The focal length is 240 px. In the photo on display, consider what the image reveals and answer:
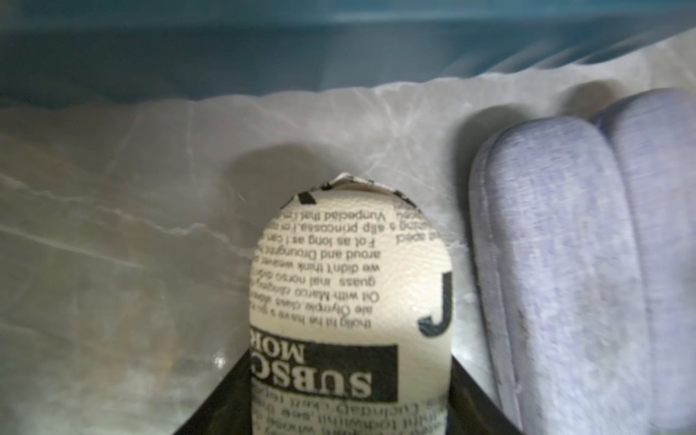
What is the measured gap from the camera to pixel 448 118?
0.400 ft

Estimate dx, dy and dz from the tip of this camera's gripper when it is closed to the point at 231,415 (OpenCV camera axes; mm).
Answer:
(-31, 0, -30)

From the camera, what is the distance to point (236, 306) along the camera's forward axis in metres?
0.107

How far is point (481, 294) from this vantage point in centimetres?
12.8

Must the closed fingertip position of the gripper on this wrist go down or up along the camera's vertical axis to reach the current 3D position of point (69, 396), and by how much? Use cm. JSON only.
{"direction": "down", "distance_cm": 1.8}

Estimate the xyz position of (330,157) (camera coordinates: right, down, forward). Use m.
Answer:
(-0.007, -0.025, 0.112)

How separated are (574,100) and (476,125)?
2.47 inches

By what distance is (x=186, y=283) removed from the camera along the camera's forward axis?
0.339ft

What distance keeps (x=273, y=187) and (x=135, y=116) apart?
2.33 inches

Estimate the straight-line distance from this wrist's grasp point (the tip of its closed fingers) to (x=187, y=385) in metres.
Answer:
0.072

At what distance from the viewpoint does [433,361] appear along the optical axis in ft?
0.210

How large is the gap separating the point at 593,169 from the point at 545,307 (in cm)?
5.6

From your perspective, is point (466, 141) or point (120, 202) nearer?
point (120, 202)

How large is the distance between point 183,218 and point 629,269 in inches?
7.32

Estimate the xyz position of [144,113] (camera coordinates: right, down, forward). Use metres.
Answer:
(-0.081, -0.038, 0.098)

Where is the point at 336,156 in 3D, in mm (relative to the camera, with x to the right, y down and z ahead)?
(-4, -25, 113)

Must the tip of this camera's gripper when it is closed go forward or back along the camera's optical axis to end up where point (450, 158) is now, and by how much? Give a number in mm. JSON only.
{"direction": "forward", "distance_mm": 28}

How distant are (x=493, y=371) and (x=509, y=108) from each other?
5.15 inches

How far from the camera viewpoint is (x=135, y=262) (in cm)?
10.0

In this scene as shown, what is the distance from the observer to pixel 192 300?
0.342 feet

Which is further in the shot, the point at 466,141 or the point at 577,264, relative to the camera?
the point at 466,141

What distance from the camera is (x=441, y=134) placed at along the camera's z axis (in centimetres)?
12.2

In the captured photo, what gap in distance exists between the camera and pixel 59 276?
0.095 meters

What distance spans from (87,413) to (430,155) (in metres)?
0.181
